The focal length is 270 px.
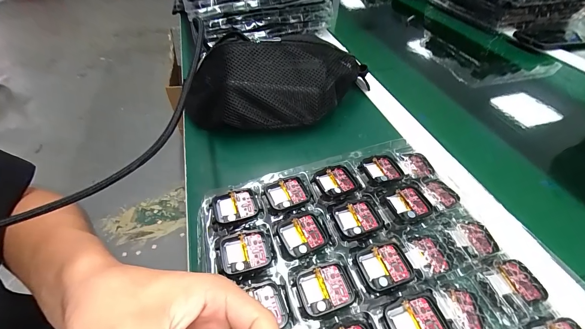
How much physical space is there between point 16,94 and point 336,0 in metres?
2.032

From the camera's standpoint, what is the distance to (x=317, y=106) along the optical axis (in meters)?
0.371

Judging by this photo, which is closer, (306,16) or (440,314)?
(440,314)

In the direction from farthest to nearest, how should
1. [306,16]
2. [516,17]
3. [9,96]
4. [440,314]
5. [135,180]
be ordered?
[9,96]
[135,180]
[516,17]
[306,16]
[440,314]

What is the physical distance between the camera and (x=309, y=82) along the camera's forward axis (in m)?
0.361

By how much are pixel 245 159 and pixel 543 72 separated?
92.2 cm

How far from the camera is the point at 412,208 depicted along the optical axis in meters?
0.273

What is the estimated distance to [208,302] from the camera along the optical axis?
16.1 cm

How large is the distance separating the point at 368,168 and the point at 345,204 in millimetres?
59

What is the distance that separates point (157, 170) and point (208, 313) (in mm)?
1120

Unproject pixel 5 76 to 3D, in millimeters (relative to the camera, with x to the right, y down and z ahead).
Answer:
(-1902, -584, 1797)

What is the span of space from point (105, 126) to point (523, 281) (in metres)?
2.066

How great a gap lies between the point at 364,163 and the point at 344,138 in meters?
0.085

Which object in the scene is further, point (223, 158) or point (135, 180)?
point (135, 180)

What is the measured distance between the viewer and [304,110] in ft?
1.214

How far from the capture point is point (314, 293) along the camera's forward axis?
22.2cm

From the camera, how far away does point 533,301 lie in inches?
8.87

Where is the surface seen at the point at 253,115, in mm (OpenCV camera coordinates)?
(-52, -64, 361)

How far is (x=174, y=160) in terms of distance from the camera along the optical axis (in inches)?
45.68

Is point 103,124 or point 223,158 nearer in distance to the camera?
point 223,158

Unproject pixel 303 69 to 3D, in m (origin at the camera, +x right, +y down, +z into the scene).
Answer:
(0.015, -0.125, 0.359)

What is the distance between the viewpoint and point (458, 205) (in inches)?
11.27

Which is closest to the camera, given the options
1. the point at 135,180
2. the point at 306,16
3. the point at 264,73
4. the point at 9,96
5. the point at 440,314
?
the point at 440,314
